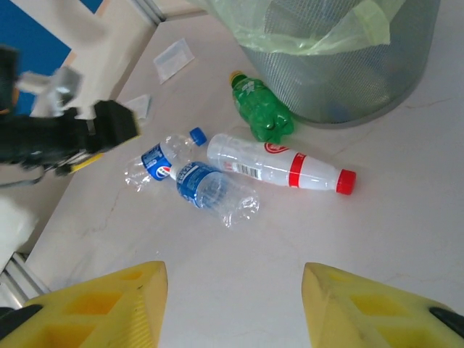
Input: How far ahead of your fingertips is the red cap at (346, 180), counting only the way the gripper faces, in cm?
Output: 23 centimetres.
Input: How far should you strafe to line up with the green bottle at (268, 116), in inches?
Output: Right 2 inches.
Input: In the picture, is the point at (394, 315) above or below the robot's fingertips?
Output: Below.
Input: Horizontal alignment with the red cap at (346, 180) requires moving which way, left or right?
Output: Right.
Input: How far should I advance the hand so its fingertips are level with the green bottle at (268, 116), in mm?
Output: 330 millimetres.
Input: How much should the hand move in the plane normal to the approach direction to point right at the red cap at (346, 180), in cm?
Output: Right 13 centimetres; down 9 centimetres.
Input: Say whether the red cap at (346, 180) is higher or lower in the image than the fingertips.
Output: Higher.
